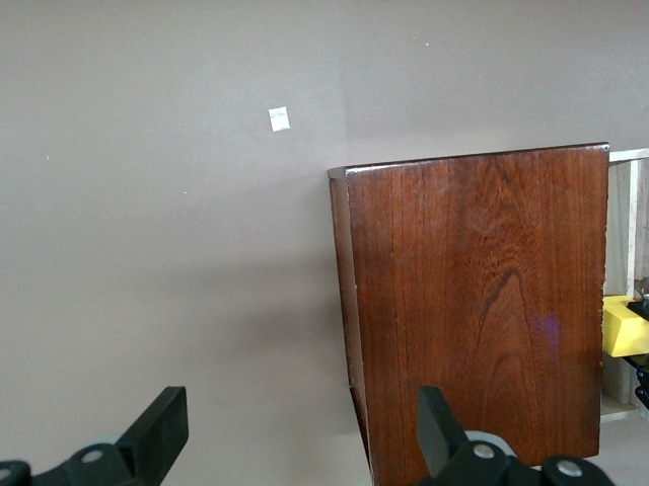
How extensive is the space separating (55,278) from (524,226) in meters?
0.607

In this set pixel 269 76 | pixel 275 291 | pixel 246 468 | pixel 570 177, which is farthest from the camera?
pixel 246 468

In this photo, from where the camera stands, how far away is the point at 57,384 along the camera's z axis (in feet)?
1.903

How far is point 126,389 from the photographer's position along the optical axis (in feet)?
1.936

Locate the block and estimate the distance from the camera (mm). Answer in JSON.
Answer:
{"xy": [625, 326], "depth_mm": 416}

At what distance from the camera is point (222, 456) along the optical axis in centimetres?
62.3

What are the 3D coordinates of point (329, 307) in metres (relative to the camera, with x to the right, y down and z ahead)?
(0.002, 0.090, 0.594)

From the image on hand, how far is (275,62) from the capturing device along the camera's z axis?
1.731 feet

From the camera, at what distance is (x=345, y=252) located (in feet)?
1.452

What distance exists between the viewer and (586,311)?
39.8 centimetres

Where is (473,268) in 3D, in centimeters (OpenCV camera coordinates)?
(14.1, 2.1, 38.0)

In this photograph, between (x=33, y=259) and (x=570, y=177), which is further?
(x=33, y=259)

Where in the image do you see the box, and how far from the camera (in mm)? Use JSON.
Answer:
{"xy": [477, 303], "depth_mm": 387}

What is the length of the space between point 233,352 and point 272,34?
0.455m

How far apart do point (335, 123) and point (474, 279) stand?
29.6 centimetres

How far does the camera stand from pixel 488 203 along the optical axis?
37.0cm

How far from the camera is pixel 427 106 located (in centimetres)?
55.4

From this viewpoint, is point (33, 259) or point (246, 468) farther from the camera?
point (246, 468)

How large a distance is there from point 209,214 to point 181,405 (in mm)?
438
